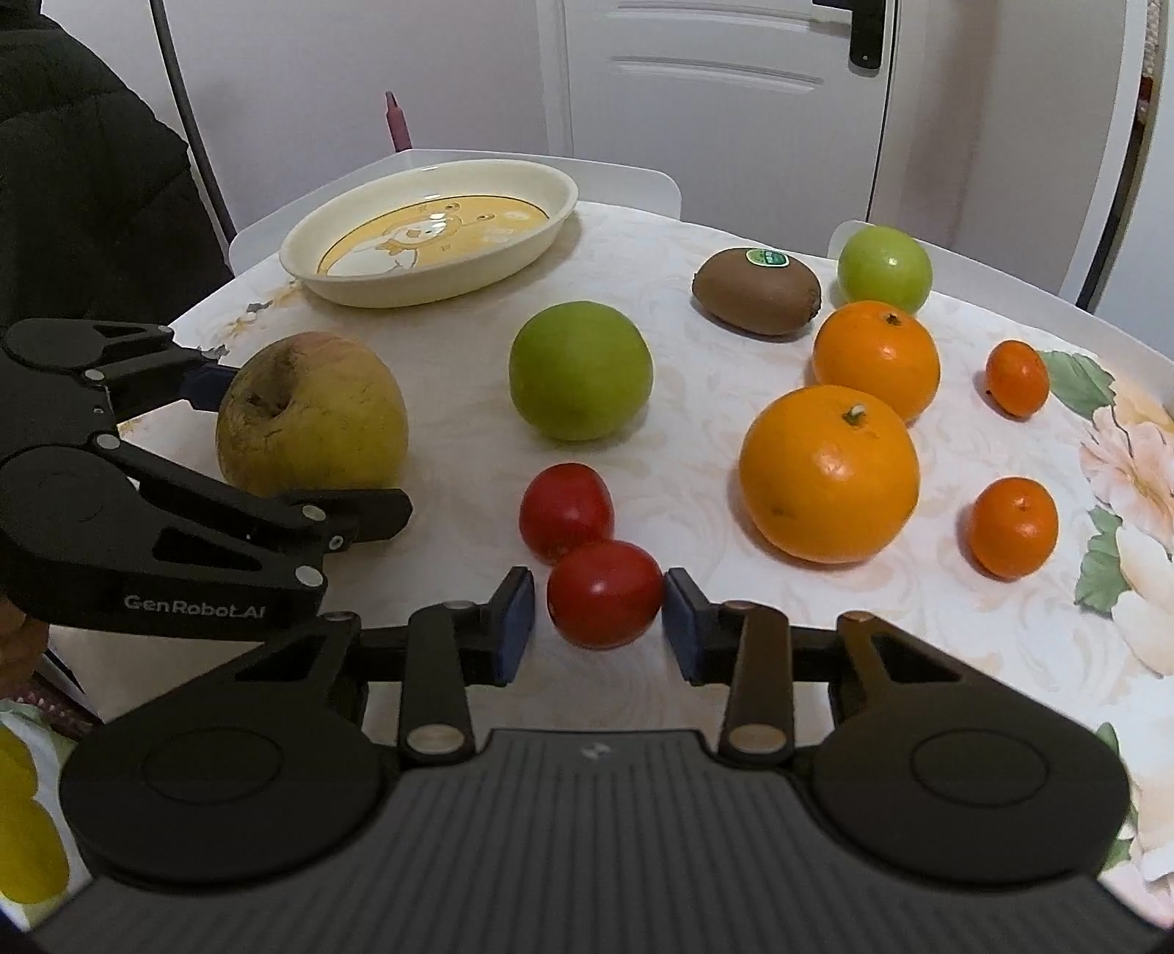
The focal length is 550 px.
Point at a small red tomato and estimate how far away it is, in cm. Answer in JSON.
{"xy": [605, 591], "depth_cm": 14.3}
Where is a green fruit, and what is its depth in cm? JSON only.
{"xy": [580, 362], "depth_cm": 18.6}
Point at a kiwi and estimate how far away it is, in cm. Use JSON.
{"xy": [764, 293], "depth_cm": 24.4}
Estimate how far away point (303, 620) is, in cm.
10.9
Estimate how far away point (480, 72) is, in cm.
98.8
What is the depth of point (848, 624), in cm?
8.5
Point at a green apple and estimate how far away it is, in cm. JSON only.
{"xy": [312, 415], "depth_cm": 15.3}
